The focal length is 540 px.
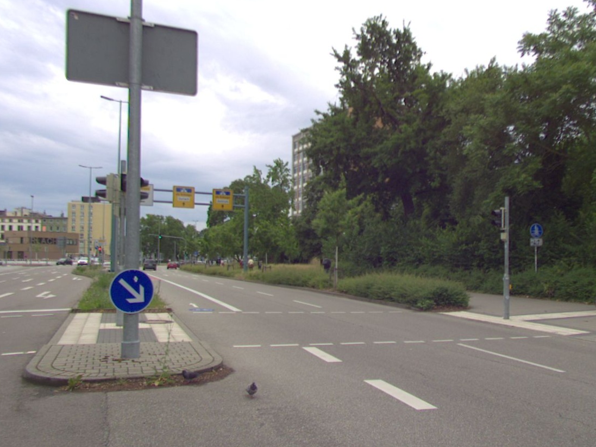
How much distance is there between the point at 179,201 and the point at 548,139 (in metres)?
29.5

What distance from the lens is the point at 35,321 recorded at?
12930 mm

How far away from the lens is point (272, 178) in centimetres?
7811

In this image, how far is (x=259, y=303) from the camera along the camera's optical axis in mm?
19757

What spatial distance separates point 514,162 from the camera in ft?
86.9

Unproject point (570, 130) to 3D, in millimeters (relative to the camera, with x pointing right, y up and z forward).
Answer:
(13236, 4420, 25411)

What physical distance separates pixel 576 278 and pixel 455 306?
17.9ft

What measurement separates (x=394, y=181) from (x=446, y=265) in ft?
37.2

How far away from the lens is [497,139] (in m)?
27.9

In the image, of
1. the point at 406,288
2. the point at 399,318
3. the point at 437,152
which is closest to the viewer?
the point at 399,318

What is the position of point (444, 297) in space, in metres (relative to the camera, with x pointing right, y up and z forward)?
(5.03, -2.45, 18.12)

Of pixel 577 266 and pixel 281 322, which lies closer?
pixel 281 322

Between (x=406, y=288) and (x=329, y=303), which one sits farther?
(x=329, y=303)

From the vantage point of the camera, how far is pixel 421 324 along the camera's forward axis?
1415 cm

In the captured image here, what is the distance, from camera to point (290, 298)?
23448 mm

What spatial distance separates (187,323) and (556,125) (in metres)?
18.4

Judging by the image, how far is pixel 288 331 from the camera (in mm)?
12073

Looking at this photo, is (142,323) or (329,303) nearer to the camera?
(142,323)

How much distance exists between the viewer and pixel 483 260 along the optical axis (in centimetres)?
2688

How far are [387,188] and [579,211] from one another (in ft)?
50.4

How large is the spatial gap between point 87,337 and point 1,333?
198 centimetres

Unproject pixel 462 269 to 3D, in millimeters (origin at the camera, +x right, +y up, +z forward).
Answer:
(8508, -2313, 27229)

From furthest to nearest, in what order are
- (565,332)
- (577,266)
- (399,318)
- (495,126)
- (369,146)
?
(369,146)
(495,126)
(577,266)
(399,318)
(565,332)
